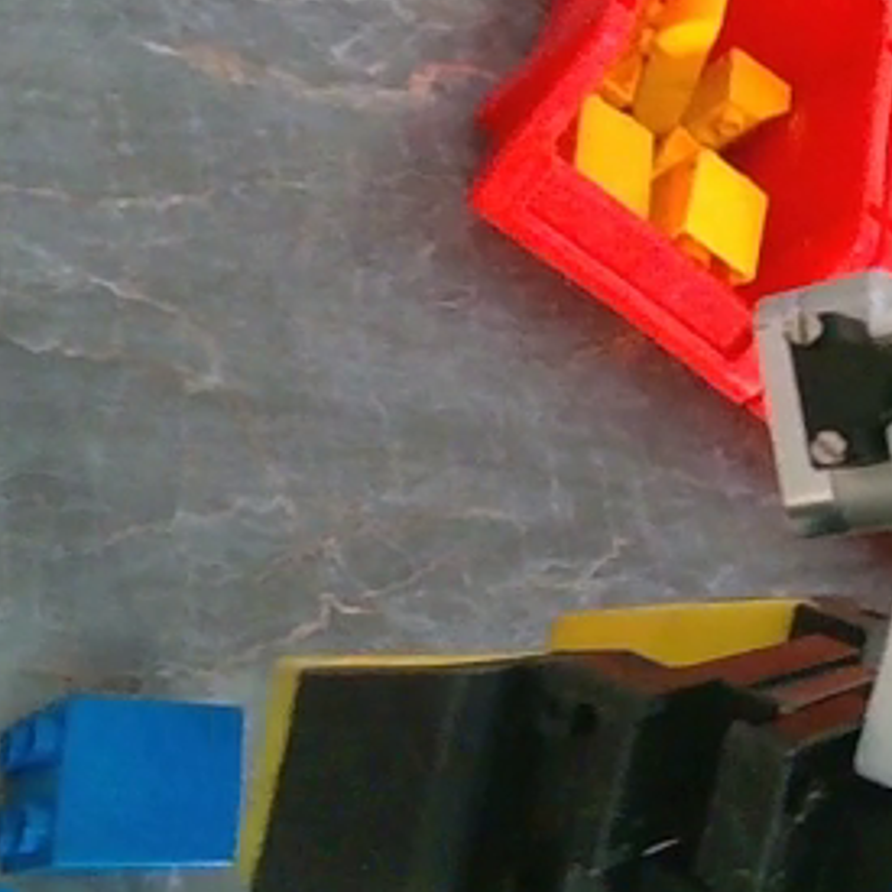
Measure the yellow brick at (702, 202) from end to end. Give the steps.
Actual span ≈ 3.9 cm
Edges: (666, 174), (759, 246)
Span in pixels = sqrt((759 - 666)^2 + (246 - 174)^2) = 118 px
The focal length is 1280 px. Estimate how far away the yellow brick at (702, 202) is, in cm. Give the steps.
Distance = focal length * actual span / span in pixels = 1280 * 3.9 / 118 = 42.3 cm
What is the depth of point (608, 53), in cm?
37.8
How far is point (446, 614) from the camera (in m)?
0.354
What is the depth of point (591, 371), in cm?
42.6
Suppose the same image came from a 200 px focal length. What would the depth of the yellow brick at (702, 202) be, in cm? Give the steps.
Distance = focal length * actual span / span in pixels = 200 * 3.9 / 118 = 6.6 cm
